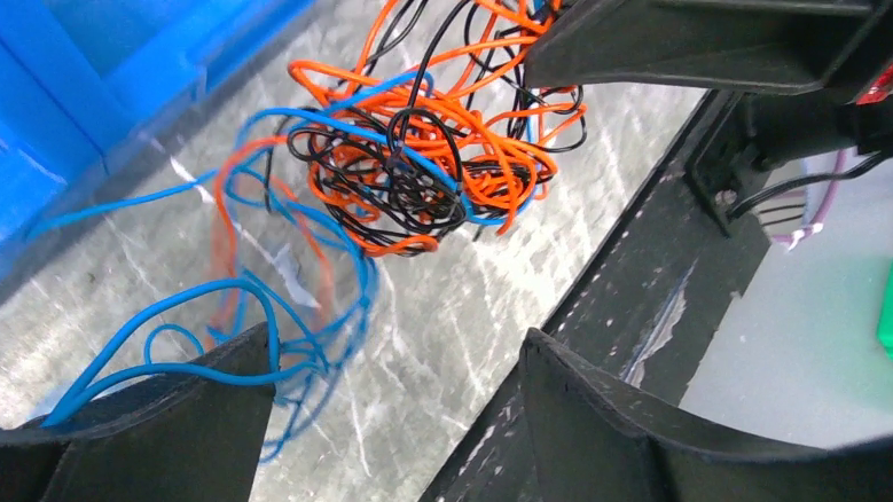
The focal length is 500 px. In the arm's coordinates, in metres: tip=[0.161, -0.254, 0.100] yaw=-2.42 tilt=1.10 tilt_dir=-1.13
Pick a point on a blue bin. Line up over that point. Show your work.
Blue bin: at (68, 75)
Where the gripper would land: (315, 338)
Gap right in the image ≈ -0.090 m
Gap up in the image ≈ 0.061 m
Image right, in the arm's axes = (cos(yaw), sin(yaw)) = (cos(-2.42), sin(-2.42)) = (-0.751, -0.661)
Image up, in the arm's axes = (-sin(yaw), cos(yaw)) = (0.661, -0.751)
Move = gap right × image right + gap up × image up = -0.090 × (-0.751, -0.661) + 0.061 × (0.661, -0.751) = (0.108, 0.014) m
Goal = tip + move = (0.161, -0.254) + (0.108, 0.014) = (0.269, -0.240) m
Distance to move = √(0.108² + 0.014²) = 0.109 m
Lined up to begin with (within 0.02 m)? 0.109 ≥ 0.02, so no
